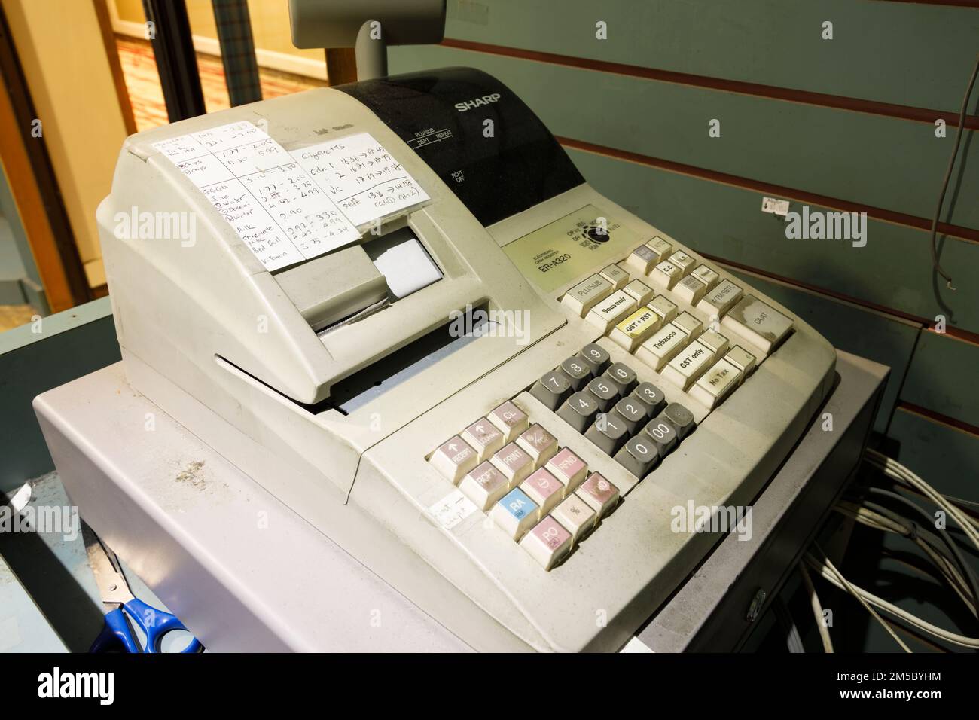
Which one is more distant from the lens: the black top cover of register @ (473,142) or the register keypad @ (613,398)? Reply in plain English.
I'd go with the black top cover of register.
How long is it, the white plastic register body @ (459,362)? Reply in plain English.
42.5 cm.
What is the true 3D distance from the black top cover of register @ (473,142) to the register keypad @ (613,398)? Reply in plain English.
They're about 22.8 cm apart.
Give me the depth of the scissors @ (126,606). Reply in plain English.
The depth is 67.9 cm.
